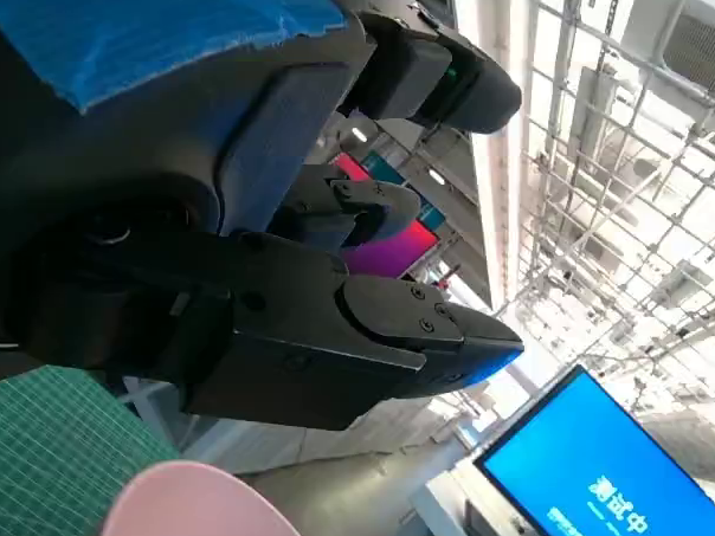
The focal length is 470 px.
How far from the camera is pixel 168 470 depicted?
0.243m

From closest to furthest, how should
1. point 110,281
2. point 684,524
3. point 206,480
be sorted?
point 110,281 < point 206,480 < point 684,524

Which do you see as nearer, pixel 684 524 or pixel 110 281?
pixel 110 281

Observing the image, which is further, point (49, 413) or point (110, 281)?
point (49, 413)

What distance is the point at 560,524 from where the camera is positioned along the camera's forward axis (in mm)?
1022

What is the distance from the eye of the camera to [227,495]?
299 millimetres

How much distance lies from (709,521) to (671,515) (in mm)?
71

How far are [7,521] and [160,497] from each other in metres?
0.094

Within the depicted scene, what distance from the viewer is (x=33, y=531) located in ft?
0.862

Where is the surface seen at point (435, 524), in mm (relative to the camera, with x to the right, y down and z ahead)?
(159, 529, 947)

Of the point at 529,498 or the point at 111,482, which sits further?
the point at 529,498

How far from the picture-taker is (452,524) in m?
0.939

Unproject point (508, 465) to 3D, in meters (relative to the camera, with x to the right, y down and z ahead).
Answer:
(0.349, 0.457, 1.070)

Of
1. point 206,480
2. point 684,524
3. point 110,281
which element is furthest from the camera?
point 684,524

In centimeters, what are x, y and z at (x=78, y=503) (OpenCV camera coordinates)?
(-18.6, 15.7, 30.1)

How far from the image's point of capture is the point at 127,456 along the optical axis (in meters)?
0.373

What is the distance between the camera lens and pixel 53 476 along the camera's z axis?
0.300m

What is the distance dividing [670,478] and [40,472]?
1195mm

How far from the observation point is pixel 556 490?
1.042 metres

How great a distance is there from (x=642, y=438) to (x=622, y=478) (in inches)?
3.98

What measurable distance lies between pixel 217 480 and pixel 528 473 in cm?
97.0

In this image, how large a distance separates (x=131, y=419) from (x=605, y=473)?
40.77 inches

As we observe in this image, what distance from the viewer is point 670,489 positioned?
3.320 ft
